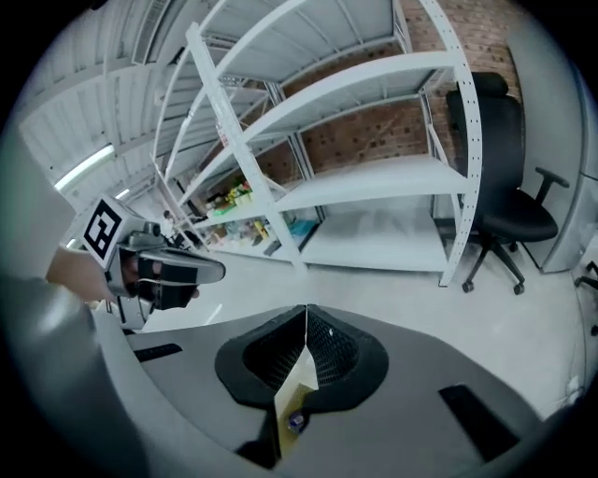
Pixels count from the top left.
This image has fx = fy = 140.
farther from camera: the bare brick wall at (374,126) than the spot at (252,287)? Reply YES or NO. Answer: NO
Could you check which is nearer to the camera, the spot at (327,135) or the spot at (370,113)? Answer: the spot at (370,113)
From the camera, how far is the spot at (232,152)? (Unit: centimetres) Answer: approximately 68.9 centimeters
Need the farther of the spot at (182,241) and the spot at (214,133) from the camera. Answer: the spot at (182,241)
Please determine how far apart the bare brick wall at (374,126) and the spot at (327,135) are. (Unit: centimetres) Answer: approximately 37.0 centimeters
I want to know how far the spot at (200,299) is from the camera. (Unit: centimetres) Answer: approximately 134.2 centimeters
